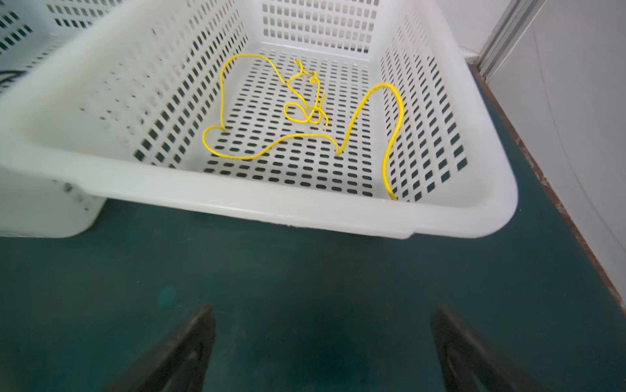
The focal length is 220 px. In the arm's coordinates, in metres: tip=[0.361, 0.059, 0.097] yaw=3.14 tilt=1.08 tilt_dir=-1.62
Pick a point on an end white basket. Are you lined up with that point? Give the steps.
End white basket: at (107, 116)
Where the gripper would land if lowered straight down: (311, 331)
Error right in the image ~ -0.136 m
Error up in the image ~ 0.104 m
Image right, in the arm's axes = (cos(yaw), sin(yaw)) = (cos(3.14), sin(3.14)) = (-1.000, 0.002)
Image up, in the arm's axes = (-sin(yaw), cos(yaw)) = (-0.002, -1.000)
Move = error right * image right + error up * image up = -0.136 * (-1.000, 0.002) + 0.104 * (-0.002, -1.000) = (0.136, -0.104) m
Goal = tip + move = (0.361, 0.059) + (0.136, -0.104) = (0.497, -0.045) m
Length of the move = sqrt(0.136**2 + (-0.104)**2) = 0.171 m
Lined up (within 0.02 m)? 0.171 >= 0.02, so no
